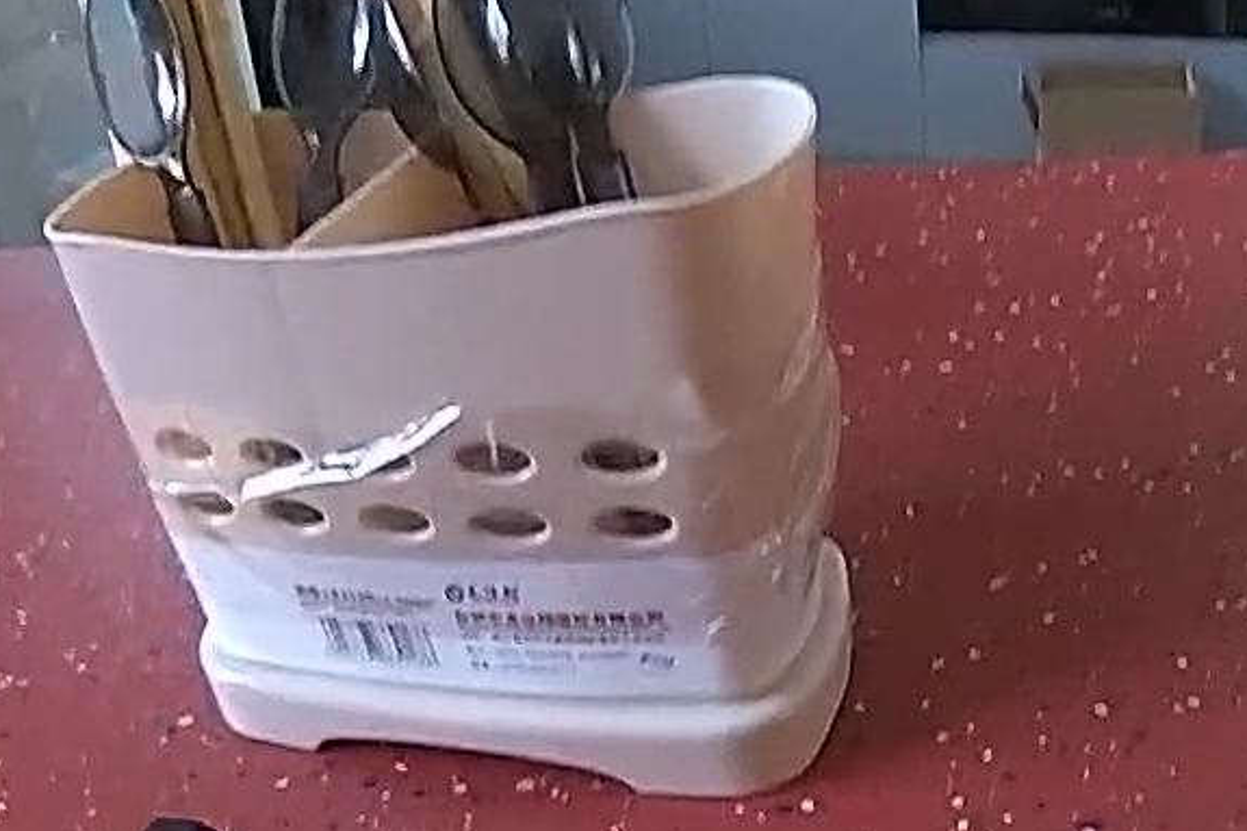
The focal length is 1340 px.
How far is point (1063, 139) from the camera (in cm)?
182.3
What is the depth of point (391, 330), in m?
0.229
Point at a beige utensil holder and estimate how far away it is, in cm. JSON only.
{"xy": [510, 482], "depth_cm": 24.6}
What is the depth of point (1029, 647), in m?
0.313
